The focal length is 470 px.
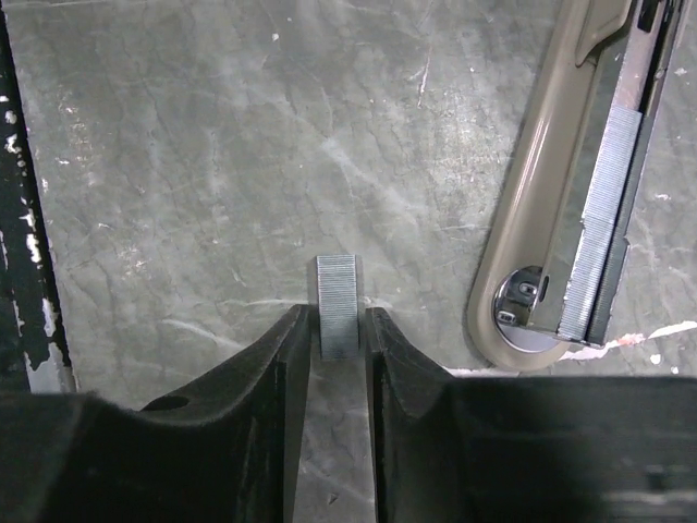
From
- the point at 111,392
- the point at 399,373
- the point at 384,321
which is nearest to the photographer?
the point at 399,373

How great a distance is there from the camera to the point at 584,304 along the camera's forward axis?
0.434ft

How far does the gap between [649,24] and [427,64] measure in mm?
68

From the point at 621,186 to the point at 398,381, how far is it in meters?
0.099

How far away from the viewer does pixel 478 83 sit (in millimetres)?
162

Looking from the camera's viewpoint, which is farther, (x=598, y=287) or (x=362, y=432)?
(x=362, y=432)

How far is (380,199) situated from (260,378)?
85mm

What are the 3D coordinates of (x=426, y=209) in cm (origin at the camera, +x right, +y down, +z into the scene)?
(2.6, -1.7, 15.9)

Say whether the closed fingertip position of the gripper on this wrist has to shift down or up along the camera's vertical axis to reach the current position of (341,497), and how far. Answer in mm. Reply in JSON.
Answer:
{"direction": "down", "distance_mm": 60}

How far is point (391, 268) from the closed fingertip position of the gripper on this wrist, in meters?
0.025

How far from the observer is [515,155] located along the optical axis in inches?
6.41

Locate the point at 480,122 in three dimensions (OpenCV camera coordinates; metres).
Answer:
(0.046, -0.048, 0.162)

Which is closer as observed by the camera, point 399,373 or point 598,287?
point 399,373

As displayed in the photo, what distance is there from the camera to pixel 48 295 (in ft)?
0.478

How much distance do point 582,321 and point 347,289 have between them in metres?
0.069

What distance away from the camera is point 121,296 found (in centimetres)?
14.8

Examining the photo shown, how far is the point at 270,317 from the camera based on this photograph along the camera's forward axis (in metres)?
0.153

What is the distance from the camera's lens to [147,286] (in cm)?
14.9

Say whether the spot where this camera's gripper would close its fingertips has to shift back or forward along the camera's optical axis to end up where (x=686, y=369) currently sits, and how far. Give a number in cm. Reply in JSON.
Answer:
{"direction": "forward", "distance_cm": 2.0}

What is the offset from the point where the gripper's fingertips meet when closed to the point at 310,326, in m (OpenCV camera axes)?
(-0.009, 0.003, 0.005)

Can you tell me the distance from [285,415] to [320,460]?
0.059 m

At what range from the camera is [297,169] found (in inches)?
6.09

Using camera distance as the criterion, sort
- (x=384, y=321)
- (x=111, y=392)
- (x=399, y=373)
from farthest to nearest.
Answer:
(x=111, y=392), (x=384, y=321), (x=399, y=373)

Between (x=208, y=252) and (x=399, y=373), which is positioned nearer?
(x=399, y=373)

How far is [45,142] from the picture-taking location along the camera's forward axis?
0.146m

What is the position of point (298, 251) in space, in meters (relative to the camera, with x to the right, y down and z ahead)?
(-0.016, -0.003, 0.155)

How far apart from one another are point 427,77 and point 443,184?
37mm
